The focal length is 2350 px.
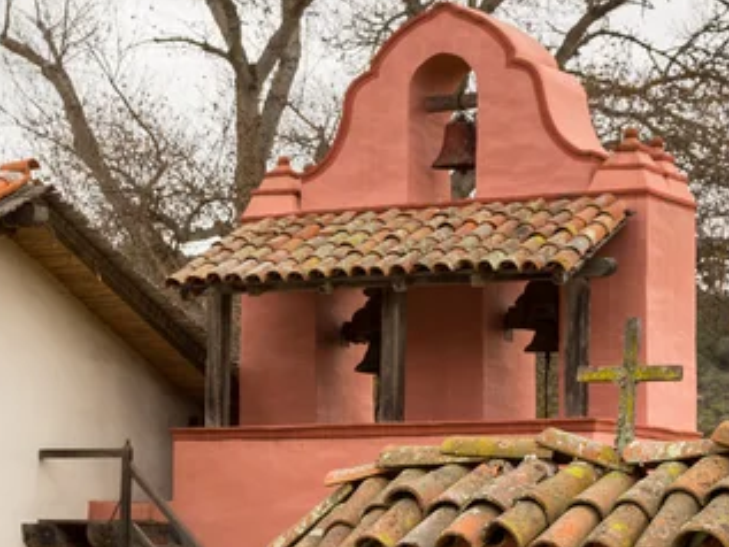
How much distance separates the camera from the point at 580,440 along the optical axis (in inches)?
323

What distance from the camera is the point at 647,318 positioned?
16225mm

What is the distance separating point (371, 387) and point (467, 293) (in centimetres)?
154

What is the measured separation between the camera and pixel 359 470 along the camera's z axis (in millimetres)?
8474

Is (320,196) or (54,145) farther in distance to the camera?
(54,145)

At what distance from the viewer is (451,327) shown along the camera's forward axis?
688 inches

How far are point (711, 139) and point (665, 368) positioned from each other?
15.0 meters

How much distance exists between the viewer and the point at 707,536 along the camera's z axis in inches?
288

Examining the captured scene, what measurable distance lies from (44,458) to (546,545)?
978 cm

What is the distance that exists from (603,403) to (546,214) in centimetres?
139

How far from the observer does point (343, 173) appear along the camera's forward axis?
17.4m

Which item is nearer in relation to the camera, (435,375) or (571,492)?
(571,492)

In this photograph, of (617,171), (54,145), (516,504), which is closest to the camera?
(516,504)

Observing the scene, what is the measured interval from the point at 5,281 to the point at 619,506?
9.52 m

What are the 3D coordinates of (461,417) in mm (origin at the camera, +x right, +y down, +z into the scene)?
(710, 1056, 17293)

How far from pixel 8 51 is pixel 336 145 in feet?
34.2

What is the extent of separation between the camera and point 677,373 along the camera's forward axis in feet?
28.4

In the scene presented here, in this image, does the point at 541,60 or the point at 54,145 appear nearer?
the point at 541,60

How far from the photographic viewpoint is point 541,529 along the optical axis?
7624 millimetres

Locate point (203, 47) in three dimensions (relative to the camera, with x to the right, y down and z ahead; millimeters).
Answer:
(-1735, -2439, 25429)

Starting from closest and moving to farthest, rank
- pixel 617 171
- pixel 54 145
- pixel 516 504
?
pixel 516 504
pixel 617 171
pixel 54 145

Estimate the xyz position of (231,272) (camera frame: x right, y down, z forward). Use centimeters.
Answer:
(-94, -1, 1662)

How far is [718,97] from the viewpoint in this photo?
23.8 m
